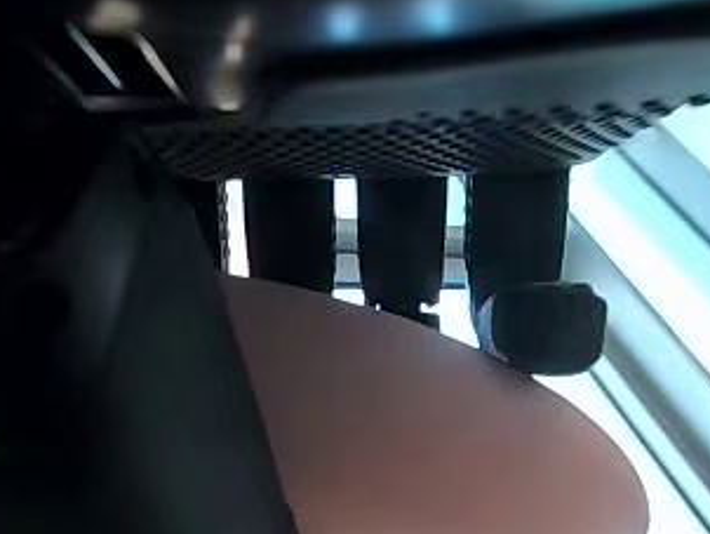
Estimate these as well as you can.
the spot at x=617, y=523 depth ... 10 centimetres
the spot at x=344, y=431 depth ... 8 centimetres
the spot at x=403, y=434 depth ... 8 centimetres
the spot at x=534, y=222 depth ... 11 centimetres
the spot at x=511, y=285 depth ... 11 centimetres
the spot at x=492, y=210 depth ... 11 centimetres
